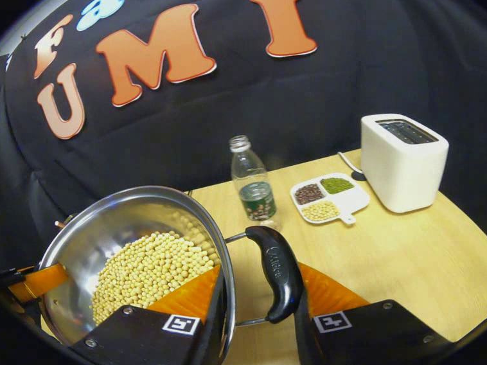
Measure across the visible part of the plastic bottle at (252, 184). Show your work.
True size ≈ 5.6 cm
Opposite edges: (235, 189), (268, 180)
Size in pixels = √((268 - 235)² + (189 - 180)²) = 34 px
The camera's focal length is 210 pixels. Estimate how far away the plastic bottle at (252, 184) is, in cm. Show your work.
Depth = focal length · true size / size in pixels = 210 · 5.6 / 34 = 34.6 cm
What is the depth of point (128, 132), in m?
0.566
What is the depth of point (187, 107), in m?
0.579
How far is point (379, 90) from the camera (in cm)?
57.0
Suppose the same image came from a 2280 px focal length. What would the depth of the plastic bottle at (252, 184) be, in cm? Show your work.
Depth = focal length · true size / size in pixels = 2280 · 5.6 / 34 = 375.5 cm
